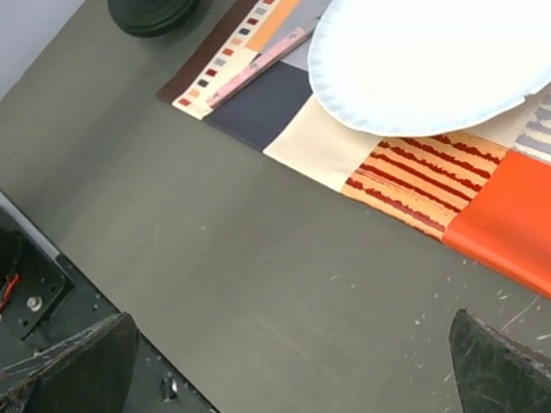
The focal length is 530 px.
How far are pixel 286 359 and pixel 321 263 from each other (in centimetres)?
7.7

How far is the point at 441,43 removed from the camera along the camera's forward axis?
42.4cm

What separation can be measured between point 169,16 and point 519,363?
56.3cm

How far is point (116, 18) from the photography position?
24.08 inches

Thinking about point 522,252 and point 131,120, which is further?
point 131,120

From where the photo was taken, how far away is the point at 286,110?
48.6 cm

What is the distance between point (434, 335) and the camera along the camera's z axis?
13.10 inches

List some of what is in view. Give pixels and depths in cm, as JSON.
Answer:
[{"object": "white plate", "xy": [450, 27], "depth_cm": 42.8}, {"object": "bare dark worktop", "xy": [280, 263], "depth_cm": 41.3}]

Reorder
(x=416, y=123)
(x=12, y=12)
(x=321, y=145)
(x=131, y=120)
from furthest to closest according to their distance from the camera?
(x=12, y=12)
(x=131, y=120)
(x=321, y=145)
(x=416, y=123)

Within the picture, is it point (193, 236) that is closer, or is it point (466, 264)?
point (466, 264)

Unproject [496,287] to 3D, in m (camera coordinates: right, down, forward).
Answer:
(0.143, 0.052, 0.330)

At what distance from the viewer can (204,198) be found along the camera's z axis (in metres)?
0.484

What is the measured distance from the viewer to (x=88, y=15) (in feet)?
2.423

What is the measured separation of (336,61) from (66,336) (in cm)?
33.6

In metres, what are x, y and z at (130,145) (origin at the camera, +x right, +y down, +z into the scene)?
(-0.150, -0.062, 0.567)

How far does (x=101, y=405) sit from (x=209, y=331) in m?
0.296

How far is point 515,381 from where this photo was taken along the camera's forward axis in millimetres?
100

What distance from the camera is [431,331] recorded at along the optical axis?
334mm
